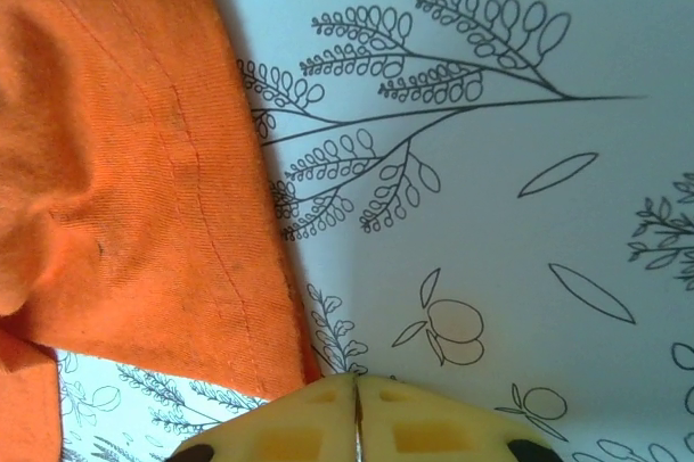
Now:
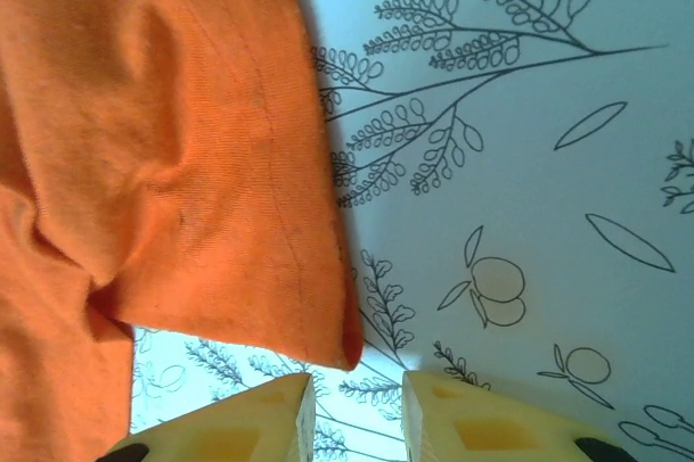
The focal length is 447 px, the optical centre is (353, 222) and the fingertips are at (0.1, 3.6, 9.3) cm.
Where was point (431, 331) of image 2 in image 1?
[385, 366]
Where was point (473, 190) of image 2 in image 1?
[429, 232]
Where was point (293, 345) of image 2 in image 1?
[246, 381]
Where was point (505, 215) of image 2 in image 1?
[463, 259]
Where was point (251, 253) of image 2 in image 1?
[187, 285]
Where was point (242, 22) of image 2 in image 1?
[147, 30]
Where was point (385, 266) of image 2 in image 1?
[335, 302]
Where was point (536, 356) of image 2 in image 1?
[493, 393]
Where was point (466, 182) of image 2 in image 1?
[422, 223]
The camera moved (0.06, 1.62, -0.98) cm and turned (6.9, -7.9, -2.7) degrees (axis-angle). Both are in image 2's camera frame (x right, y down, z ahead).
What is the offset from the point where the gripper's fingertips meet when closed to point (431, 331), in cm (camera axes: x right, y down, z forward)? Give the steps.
In image 1: (385, 366)
Lens distortion: small
Without the rotation = (385, 366) rotated by (-6.9, 7.9, 2.7) degrees = (442, 435)
Parallax in y = 435 - 331 = 104 px
Pixels from centre = 435 - 222 = 213 px
Depth = (focal length · move down - pixels from centre · move ahead) / parallax = (447 · 1.62 - 213 · (-0.98)) / 104 = (724.14 - (-208.74)) / 104 = 932.88 / 104 = 9.0 cm
Right of the camera = (x - centre x) · depth / focal length = (431 - 353) · 9.0 / 447 = 1.6 cm
Down from the camera = (y - centre y) · depth / focal length = (331 - 222) · 9.0 / 447 = 2.2 cm
From the fingertips = (right, down, depth) - fingertips = (1.6, 2.2, 9.0) - (0.1, 3.6, 9.3) = (1.5, -1.4, -0.3) cm
Would closing now pinch that exact spot? maybe
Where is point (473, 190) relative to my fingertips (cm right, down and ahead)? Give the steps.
In image 1: (429, 232)
Lens distortion: small
Without the rotation = (429, 232) rotated by (-6.9, 7.9, 2.7) degrees = (494, 293)
Parallax in y = 293 - 190 = 103 px
Pixels from centre = 293 - 222 = 71 px
Depth = (focal length · move down - pixels from centre · move ahead) / parallax = (447 · 1.62 - 71 · (-0.98)) / 103 = (724.14 - (-69.58)) / 103 = 793.72 / 103 = 7.7 cm
Right of the camera = (x - centre x) · depth / focal length = (473 - 353) · 7.7 / 447 = 2.1 cm
Down from the camera = (y - centre y) · depth / focal length = (190 - 222) · 7.7 / 447 = -0.6 cm
From the fingertips = (right, down, depth) - fingertips = (2.1, -0.6, 7.7) - (0.1, 3.6, 9.3) = (2.0, -4.2, -1.6) cm
Would closing now pinch that exact spot? no
